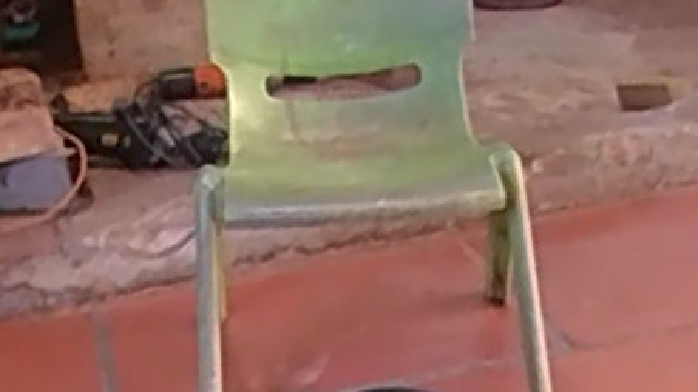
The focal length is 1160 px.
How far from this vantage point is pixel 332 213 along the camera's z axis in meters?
1.066

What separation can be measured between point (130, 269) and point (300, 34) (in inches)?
17.30

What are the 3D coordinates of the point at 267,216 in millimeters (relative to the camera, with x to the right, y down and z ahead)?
(-75, 19, 1081)

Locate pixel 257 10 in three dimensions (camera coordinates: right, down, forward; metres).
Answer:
(-0.101, -0.204, 1.277)

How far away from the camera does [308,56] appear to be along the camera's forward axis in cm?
128.9

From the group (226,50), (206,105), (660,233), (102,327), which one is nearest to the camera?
(226,50)

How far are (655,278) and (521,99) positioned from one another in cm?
67.6

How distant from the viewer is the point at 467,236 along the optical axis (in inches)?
65.31

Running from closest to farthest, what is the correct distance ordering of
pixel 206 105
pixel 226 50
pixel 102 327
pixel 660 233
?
pixel 226 50 < pixel 102 327 < pixel 660 233 < pixel 206 105

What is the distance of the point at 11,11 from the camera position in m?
2.602

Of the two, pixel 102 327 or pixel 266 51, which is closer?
pixel 266 51

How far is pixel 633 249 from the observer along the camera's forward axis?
1604mm

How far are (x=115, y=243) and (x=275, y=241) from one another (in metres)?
0.215

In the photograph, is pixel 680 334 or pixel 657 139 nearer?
pixel 680 334

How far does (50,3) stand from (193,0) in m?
0.381

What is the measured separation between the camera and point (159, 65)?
2267 millimetres

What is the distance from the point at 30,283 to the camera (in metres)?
1.488

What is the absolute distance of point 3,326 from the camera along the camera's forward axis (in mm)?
1455

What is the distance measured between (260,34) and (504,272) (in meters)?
0.407

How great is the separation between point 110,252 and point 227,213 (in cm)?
49.5

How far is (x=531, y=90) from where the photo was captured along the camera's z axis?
2154mm

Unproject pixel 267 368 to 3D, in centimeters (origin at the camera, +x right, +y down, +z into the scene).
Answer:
(-9.3, 19.8, 134.2)

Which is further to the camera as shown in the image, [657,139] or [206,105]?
[206,105]
